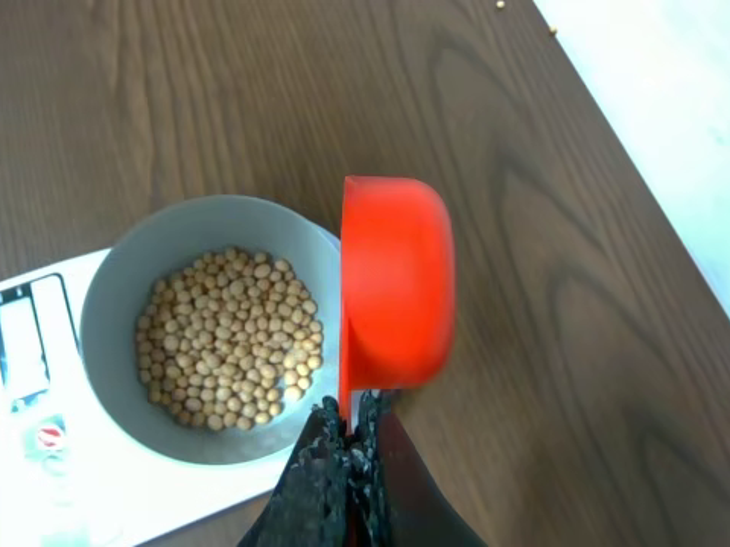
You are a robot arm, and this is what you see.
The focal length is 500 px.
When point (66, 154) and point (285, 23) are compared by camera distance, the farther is point (285, 23).
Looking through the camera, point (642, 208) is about thirty-eight centimetres away.
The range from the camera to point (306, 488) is seven centimetres.
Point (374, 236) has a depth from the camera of eleven centimetres.
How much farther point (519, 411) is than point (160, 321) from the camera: seven centimetres.
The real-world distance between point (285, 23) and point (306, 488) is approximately thirty-eight centimetres.
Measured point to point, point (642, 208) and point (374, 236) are thirty-four centimetres apart.
